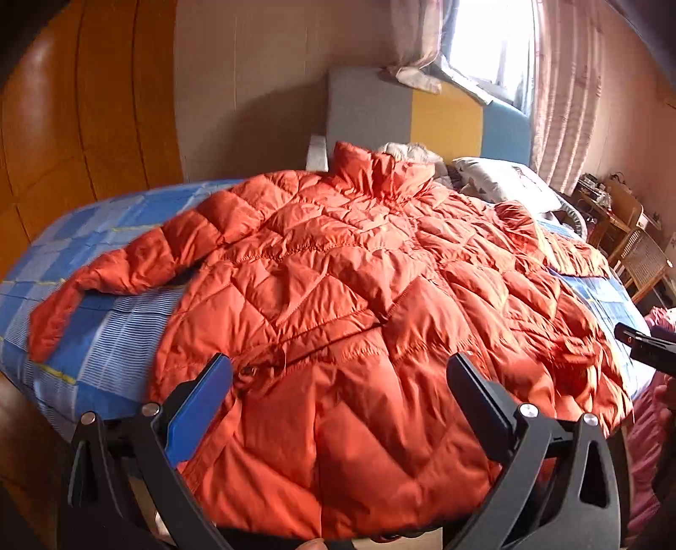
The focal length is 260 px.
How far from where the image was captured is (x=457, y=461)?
0.13 meters

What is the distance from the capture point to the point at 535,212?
2.605 feet

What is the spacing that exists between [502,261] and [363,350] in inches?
10.22

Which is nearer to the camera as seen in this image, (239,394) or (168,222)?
(239,394)

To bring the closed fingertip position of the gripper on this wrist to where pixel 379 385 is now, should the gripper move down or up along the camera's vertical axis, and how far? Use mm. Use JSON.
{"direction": "down", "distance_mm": 33}

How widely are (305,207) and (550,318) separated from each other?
369 mm

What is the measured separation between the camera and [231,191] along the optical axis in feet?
1.31

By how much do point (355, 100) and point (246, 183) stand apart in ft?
2.70

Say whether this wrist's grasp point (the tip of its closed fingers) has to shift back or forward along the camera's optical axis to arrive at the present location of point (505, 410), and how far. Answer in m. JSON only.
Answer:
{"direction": "back", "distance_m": 0.066}

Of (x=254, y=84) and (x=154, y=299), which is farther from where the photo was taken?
(x=254, y=84)

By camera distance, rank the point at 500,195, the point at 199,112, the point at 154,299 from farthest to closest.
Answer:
the point at 199,112
the point at 500,195
the point at 154,299

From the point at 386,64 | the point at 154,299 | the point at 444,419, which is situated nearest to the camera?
the point at 444,419

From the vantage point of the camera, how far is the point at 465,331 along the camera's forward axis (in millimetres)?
208

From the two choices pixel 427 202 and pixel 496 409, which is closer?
pixel 496 409

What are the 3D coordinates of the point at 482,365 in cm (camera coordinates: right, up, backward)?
(11.9, -6.7, -18.2)

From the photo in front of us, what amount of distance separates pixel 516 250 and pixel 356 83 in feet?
3.23

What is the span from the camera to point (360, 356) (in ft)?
0.63

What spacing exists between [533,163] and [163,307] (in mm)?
1723

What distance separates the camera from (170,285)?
278mm

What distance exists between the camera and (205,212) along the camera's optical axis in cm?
33.6

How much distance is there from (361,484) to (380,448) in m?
0.03

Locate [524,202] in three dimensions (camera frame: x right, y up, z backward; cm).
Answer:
(69.2, 29.8, -75.3)

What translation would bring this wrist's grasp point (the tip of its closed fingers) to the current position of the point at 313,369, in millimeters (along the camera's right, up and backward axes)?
(-17, -25, -42)

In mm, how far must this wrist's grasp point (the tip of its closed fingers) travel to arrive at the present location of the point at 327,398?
49

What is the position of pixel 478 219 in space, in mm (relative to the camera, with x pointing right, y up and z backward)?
(258, 116, -416)

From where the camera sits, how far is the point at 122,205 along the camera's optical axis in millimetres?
455

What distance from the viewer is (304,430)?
0.14m
